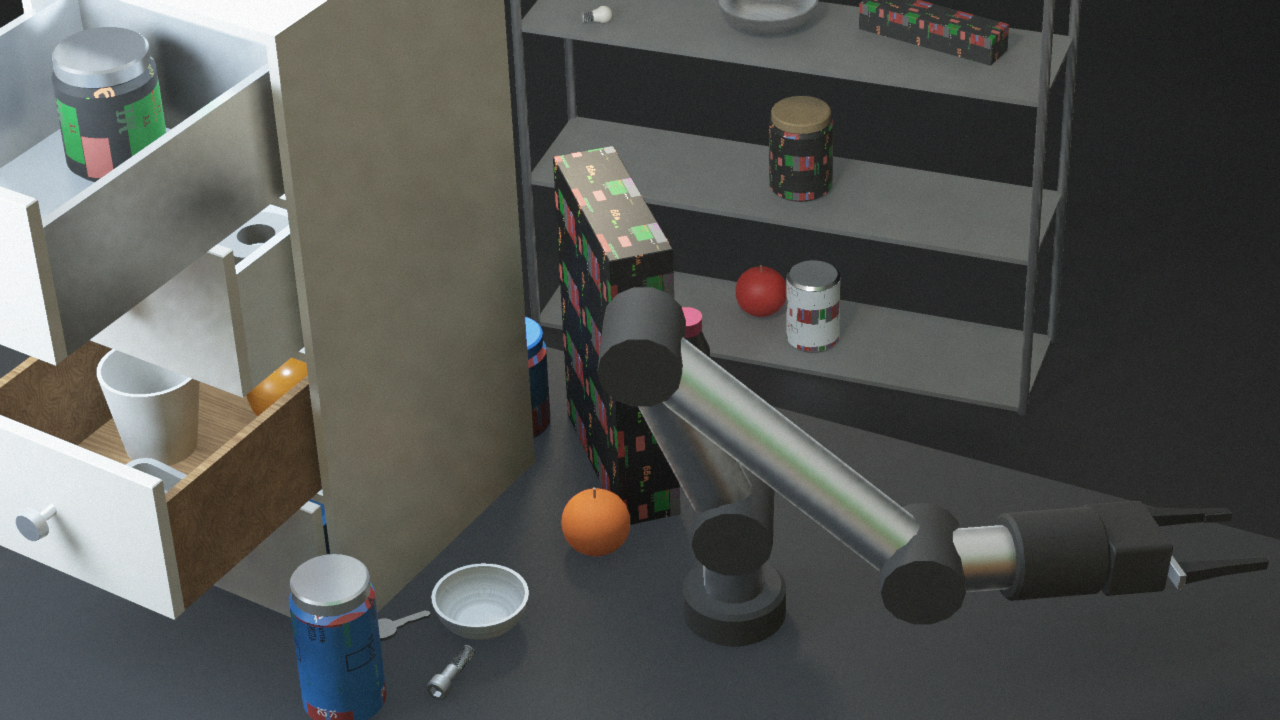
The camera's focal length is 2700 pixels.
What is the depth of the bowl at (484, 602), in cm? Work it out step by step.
True size ≈ 7.9 cm
Opposite edges: (432, 602), (526, 602)
Size in the image = 526 − 432 = 94 px
Depth = focal length × true size / size in the image = 2700 × 7.9 / 94 = 226.9 cm
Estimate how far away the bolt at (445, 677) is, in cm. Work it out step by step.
True size ≈ 5.4 cm
Opposite edges: (431, 696), (471, 647)
Size in the image = √((471 − 431)² + (696 − 647)²) = 63 px
Depth = focal length × true size / size in the image = 2700 × 5.4 / 63 = 231.4 cm
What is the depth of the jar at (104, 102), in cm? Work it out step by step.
True size ≈ 7.7 cm
Opposite edges: (57, 111), (159, 93)
Size in the image = √((159 − 57)² + (111 − 93)²) = 104 px
Depth = focal length × true size / size in the image = 2700 × 7.7 / 104 = 199.9 cm
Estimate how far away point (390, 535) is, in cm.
228.9
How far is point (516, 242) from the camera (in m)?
2.33
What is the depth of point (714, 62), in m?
4.44
